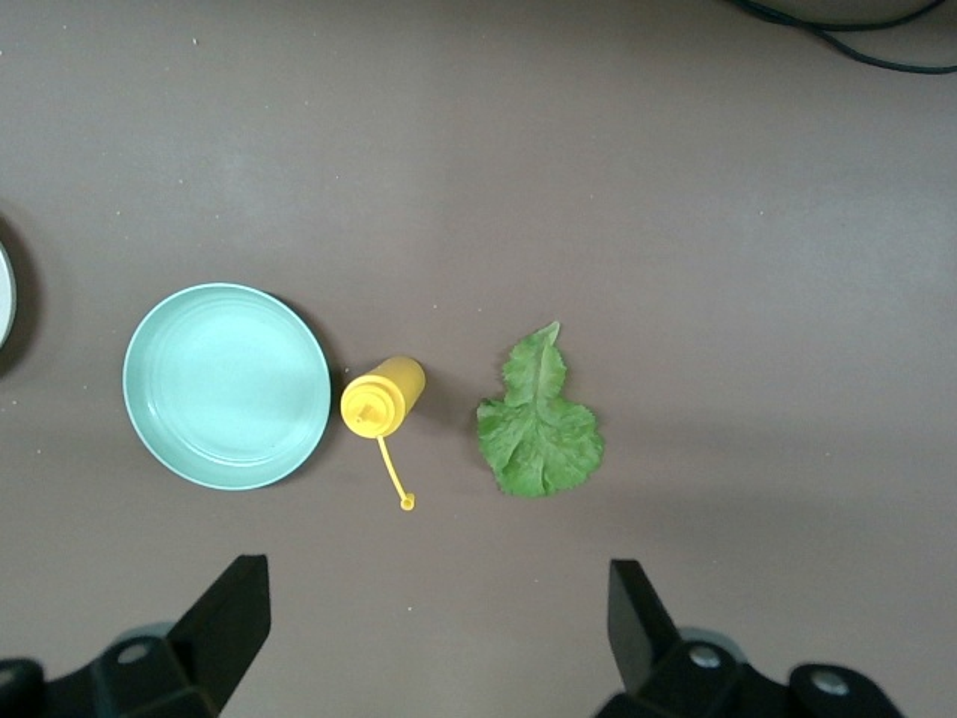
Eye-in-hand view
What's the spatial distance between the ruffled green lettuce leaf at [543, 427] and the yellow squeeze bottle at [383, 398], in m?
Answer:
0.20 metres.
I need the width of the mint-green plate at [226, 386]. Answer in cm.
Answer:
20 centimetres.
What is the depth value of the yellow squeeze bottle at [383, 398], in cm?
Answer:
42 centimetres.
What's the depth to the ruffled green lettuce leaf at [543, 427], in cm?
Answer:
56 centimetres.
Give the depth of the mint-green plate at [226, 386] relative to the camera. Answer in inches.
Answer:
22 inches.
